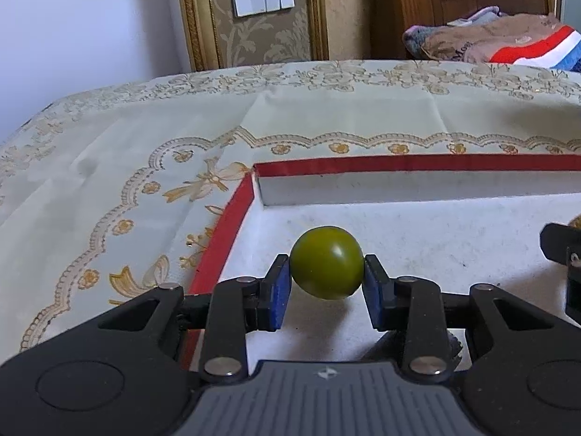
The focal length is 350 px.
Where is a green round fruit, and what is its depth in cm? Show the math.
Pixel: (325, 261)
Edges: (326, 226), (326, 299)
Apparent size = 299 - 226 = 73 px
True size ≈ 3.1 cm
Distance from the camera = focal length × true size / apparent size = 350 × 3.1 / 73 = 14.9 cm
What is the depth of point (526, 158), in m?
0.225
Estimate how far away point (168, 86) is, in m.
0.514
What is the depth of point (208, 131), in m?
0.363
